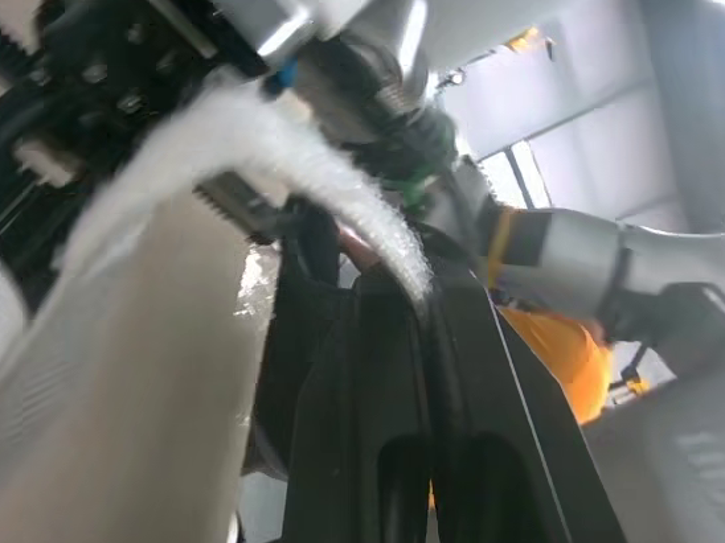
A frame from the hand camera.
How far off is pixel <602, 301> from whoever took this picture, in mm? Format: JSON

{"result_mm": 298}

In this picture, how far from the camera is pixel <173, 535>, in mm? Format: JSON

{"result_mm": 186}

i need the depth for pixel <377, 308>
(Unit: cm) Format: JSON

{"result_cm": 7.0}

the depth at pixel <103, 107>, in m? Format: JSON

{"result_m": 0.111}

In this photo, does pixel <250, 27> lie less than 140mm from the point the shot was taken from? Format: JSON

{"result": true}

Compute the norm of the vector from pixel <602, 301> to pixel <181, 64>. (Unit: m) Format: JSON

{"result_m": 0.264}

